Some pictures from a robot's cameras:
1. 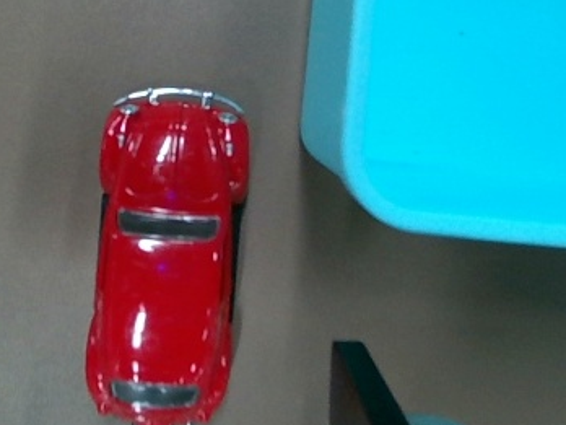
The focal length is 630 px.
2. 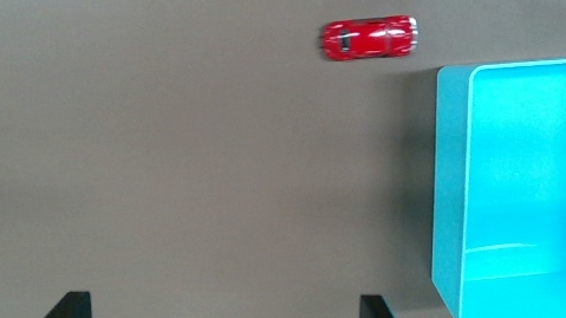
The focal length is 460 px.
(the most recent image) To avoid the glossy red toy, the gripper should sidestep left.
